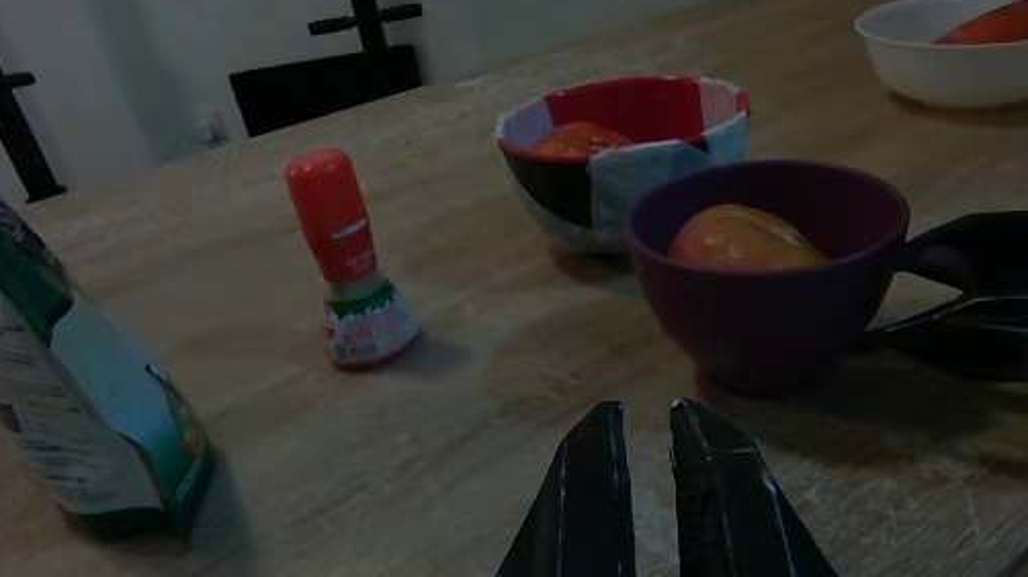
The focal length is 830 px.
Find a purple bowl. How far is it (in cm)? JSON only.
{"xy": [760, 332], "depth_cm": 27.6}
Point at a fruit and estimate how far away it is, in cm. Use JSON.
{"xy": [730, 238], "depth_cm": 29.7}
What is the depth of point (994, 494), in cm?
25.6
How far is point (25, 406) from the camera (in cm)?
26.1
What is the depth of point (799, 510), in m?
0.261
